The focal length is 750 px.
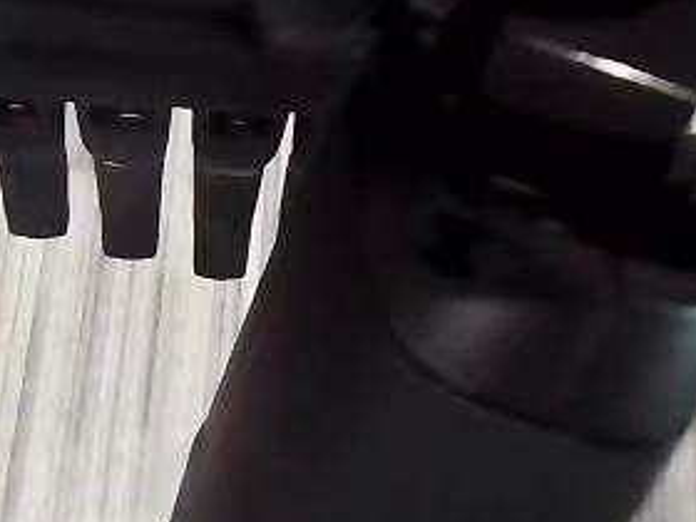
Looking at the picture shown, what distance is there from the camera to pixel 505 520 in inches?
2.94

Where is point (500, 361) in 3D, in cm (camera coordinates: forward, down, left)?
(6.6, 0.9, -1.3)

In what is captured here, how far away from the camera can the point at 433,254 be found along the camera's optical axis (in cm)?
6.4

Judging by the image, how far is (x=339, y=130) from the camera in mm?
68

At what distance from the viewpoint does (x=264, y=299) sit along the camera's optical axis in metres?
0.079

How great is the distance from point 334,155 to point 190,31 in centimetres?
1.7

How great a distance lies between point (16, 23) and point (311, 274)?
34mm

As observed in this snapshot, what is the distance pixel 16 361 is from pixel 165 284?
5.43 inches

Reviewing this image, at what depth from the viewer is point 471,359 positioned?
6.6cm

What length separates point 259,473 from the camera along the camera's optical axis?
0.079 m

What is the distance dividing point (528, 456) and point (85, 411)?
555 mm

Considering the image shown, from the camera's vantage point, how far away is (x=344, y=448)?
73 mm

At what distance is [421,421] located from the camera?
0.069 meters

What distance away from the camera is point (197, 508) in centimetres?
8.9

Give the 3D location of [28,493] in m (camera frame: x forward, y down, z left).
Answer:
(0.549, 0.182, 0.249)

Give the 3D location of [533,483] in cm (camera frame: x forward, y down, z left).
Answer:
(7.2, 2.1, -1.7)

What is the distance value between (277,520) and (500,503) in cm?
2.3

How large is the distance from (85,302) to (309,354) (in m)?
0.561
